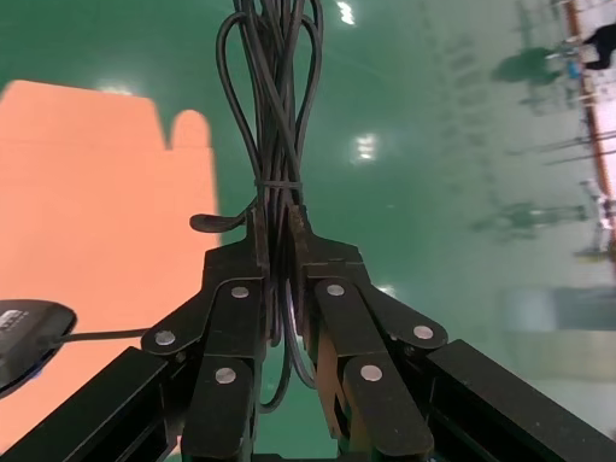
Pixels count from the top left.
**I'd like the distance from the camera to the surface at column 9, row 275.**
Roughly 366 mm.

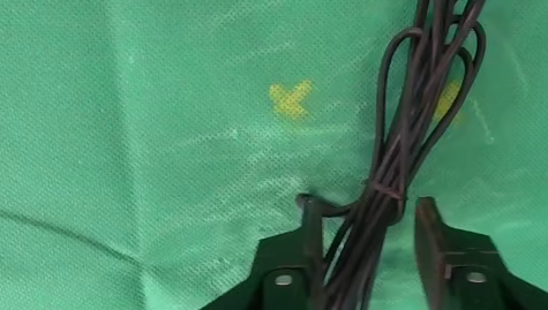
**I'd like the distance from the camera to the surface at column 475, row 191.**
Roughly 178 mm.

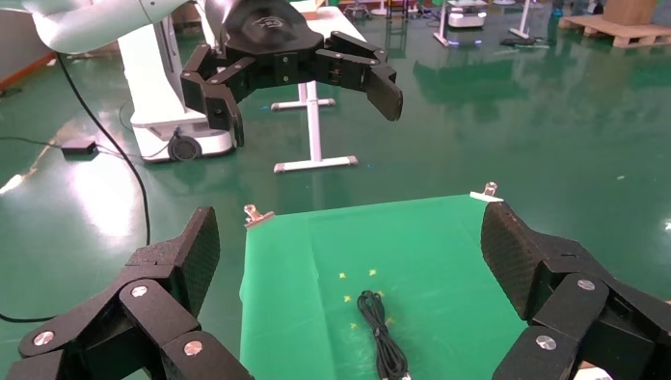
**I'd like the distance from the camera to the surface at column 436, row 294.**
Roughly 700 mm.

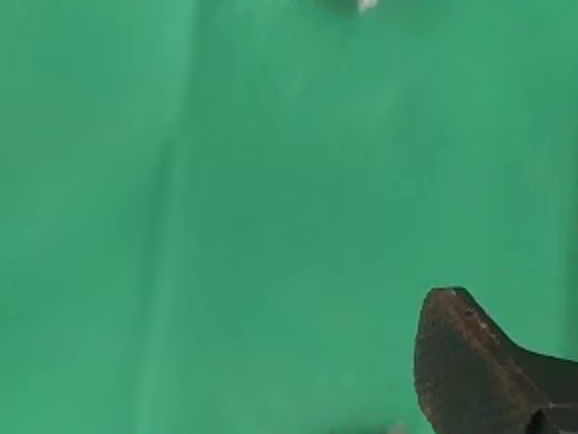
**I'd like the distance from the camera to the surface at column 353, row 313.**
Roughly 493 mm.

